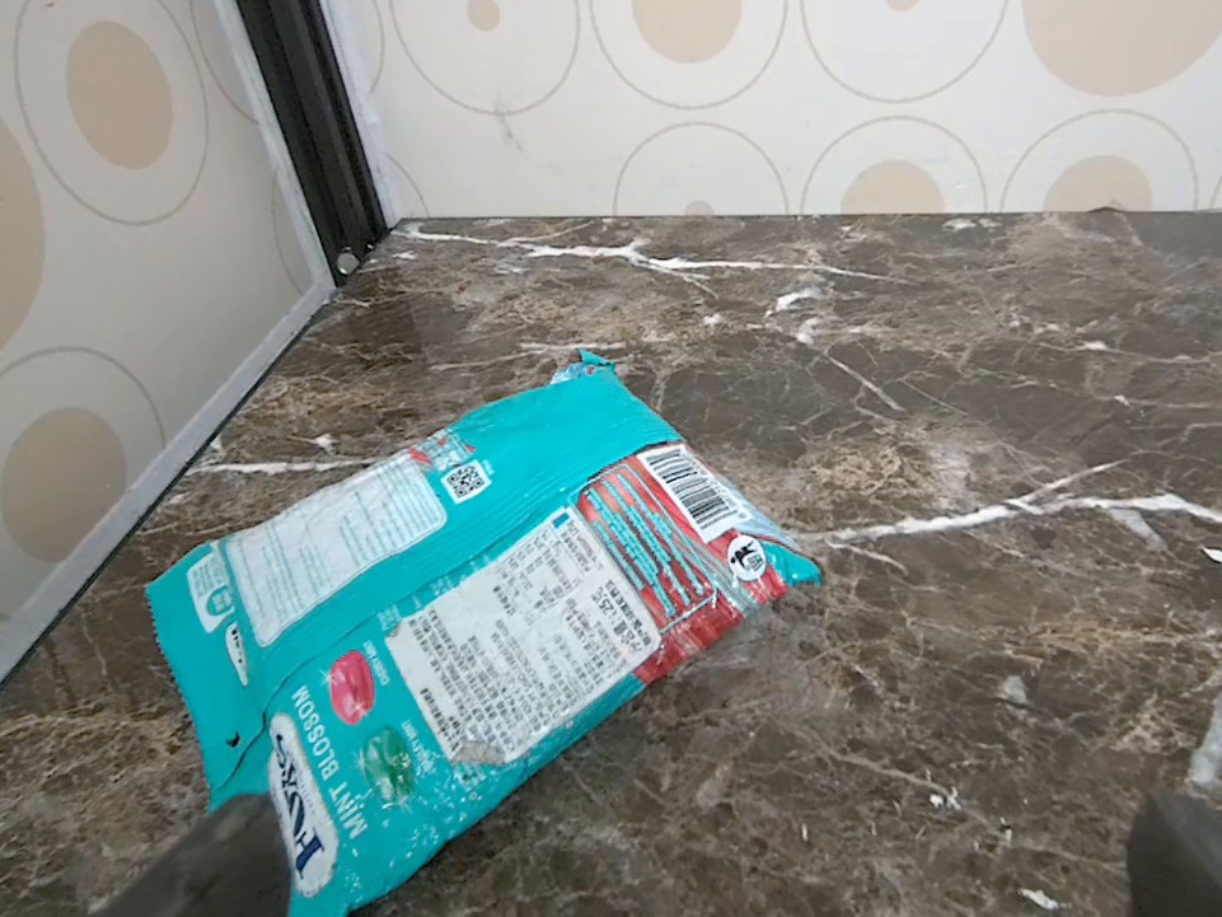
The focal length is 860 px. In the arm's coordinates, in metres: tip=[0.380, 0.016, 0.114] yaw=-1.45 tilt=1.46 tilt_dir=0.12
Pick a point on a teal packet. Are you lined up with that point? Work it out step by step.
Teal packet: pixel (478, 598)
Spot straight below the gripper: below the picture
Gap right in the picture ≈ -0.069 m
Gap up in the picture ≈ 0.109 m
Picture right, in the arm's axes = (cos(yaw), sin(yaw)) = (cos(-1.45), sin(-1.45)) = (0.121, -0.993)
Picture up, in the arm's axes = (-sin(yaw), cos(yaw)) = (0.993, 0.121)
Move = gap right × picture right + gap up × picture up = -0.069 × (0.121, -0.993) + 0.109 × (0.993, 0.121) = (0.100, 0.082) m
New position = tip + move = (0.380, 0.016) + (0.100, 0.082) = (0.480, 0.098) m
Distance to move = √(0.100² + 0.082²) = 0.129 m
Lined up (within 0.02 m)? 0.129 ≥ 0.02, so no
